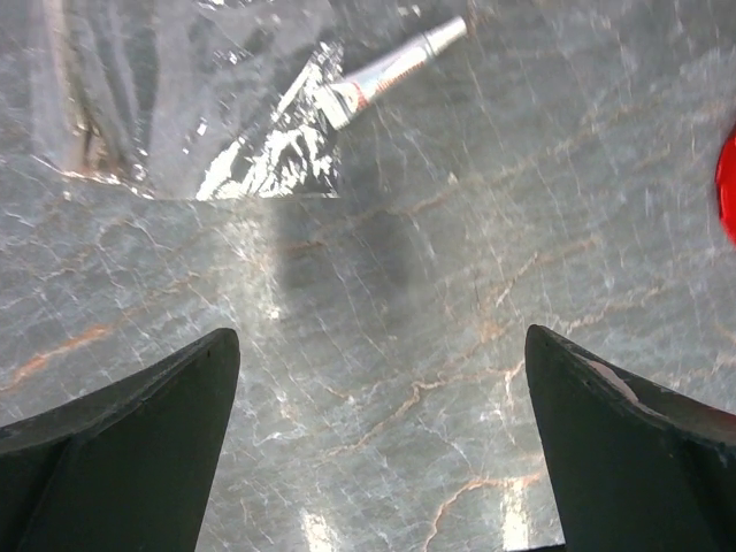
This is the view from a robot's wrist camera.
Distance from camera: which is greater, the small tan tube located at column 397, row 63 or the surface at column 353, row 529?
The surface at column 353, row 529

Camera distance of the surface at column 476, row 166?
23.1cm

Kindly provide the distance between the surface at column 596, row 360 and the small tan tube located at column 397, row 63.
15.3cm

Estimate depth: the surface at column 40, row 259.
23.4cm

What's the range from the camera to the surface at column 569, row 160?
23.2cm

